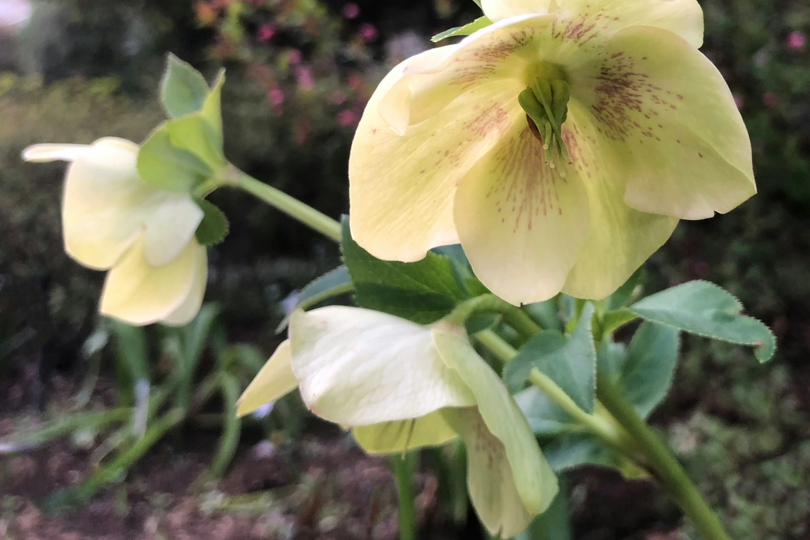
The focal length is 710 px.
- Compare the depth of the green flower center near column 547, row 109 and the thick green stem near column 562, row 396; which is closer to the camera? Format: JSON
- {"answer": "green flower center"}
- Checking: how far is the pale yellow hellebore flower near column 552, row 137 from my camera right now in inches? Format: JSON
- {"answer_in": 4.7}
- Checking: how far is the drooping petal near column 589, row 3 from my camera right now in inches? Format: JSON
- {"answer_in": 4.0}
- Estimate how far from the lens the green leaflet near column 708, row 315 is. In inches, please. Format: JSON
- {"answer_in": 5.0}
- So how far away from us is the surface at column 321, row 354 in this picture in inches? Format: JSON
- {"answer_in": 4.5}
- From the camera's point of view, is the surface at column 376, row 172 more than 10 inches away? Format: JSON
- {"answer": false}
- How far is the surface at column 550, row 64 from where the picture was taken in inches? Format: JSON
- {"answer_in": 4.8}
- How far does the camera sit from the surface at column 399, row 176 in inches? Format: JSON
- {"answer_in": 4.6}
